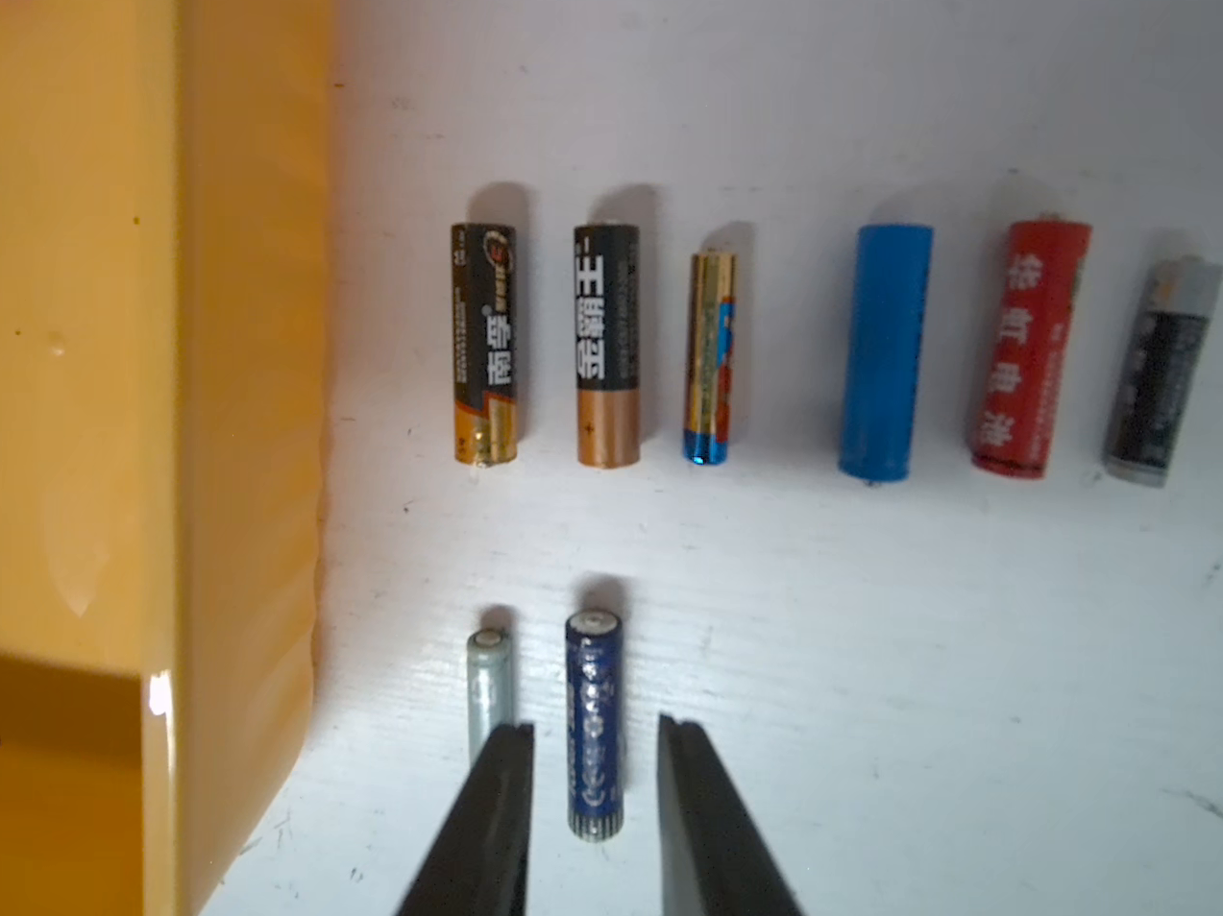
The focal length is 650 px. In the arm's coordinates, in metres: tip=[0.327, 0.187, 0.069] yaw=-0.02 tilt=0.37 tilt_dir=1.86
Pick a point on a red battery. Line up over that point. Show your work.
Red battery: pixel (1012, 430)
Spot straight below the gripper: (616, 592)
Offset right in the image ≈ 0.078 m
Offset up in the image ≈ 0.040 m
Image right, in the arm's axes = (cos(yaw), sin(yaw)) = (cos(-0.02), sin(-0.02)) = (1.000, -0.020)
Image up, in the arm's axes = (-sin(yaw), cos(yaw)) = (0.020, 1.000)
Move = offset right * image right + offset up * image up = 0.078 * (1.000, -0.020) + 0.040 * (0.020, 1.000) = (0.079, 0.038) m
Goal = tip + move = (0.327, 0.187) + (0.079, 0.038) = (0.406, 0.225) m
Length of the move = sqrt(0.079^2 + 0.038^2) = 0.088 m
Lined up already (within 0.02 m)? 0.088 >= 0.02, so no
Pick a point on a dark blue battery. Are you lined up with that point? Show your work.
Dark blue battery: pixel (890, 246)
Spot straight below the gripper: (616, 592)
Offset right in the image ≈ 0.054 m
Offset up in the image ≈ 0.073 m
Image right, in the arm's axes = (cos(yaw), sin(yaw)) = (cos(-0.02), sin(-0.02)) = (1.000, -0.020)
Image up, in the arm's axes = (-sin(yaw), cos(yaw)) = (0.020, 1.000)
Move = offset right * image right + offset up * image up = 0.054 * (1.000, -0.020) + 0.073 * (0.020, 1.000) = (0.055, 0.072) m
Goal = tip + move = (0.327, 0.187) + (0.055, 0.072) = (0.382, 0.259) m
Length of the move = sqrt(0.055^2 + 0.072^2) = 0.091 m
Lined up (within 0.02 m)? 0.091 >= 0.02, so no
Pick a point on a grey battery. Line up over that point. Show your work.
Grey battery: pixel (1185, 282)
Spot straight below the gripper: (616, 592)
Offset right in the image ≈ 0.109 m
Offset up in the image ≈ 0.066 m
Image right, in the arm's axes = (cos(yaw), sin(yaw)) = (cos(-0.02), sin(-0.02)) = (1.000, -0.020)
Image up, in the arm's axes = (-sin(yaw), cos(yaw)) = (0.020, 1.000)
Move = offset right * image right + offset up * image up = 0.109 * (1.000, -0.020) + 0.066 * (0.020, 1.000) = (0.110, 0.064) m
Goal = tip + move = (0.327, 0.187) + (0.110, 0.064) = (0.437, 0.251) m
Length of the move = sqrt(0.110^2 + 0.064^2) = 0.127 m
Lined up already (within 0.02 m)? 0.127 >= 0.02, so no
